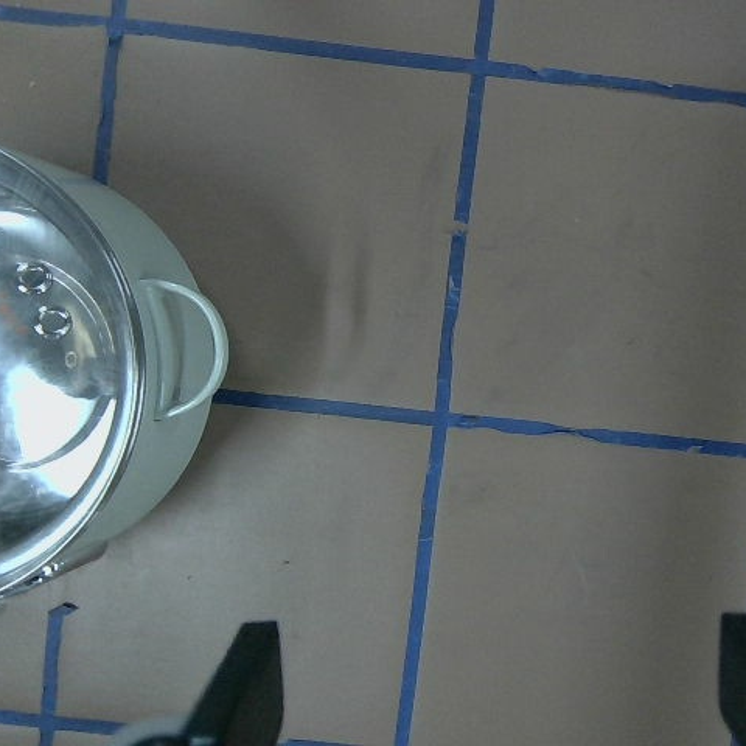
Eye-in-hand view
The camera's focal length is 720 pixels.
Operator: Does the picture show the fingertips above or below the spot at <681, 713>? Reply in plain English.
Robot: In the picture, the fingertips are above the spot at <681, 713>.
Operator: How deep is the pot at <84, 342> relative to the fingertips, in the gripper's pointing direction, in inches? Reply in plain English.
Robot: The gripper's remaining advance to be level with the pot at <84, 342> is 11.5 in.
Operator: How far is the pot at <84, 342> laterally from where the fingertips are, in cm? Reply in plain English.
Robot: To line the gripper up with the pot at <84, 342>, it needs to move 23.3 cm to the left.
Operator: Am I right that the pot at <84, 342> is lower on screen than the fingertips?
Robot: No.
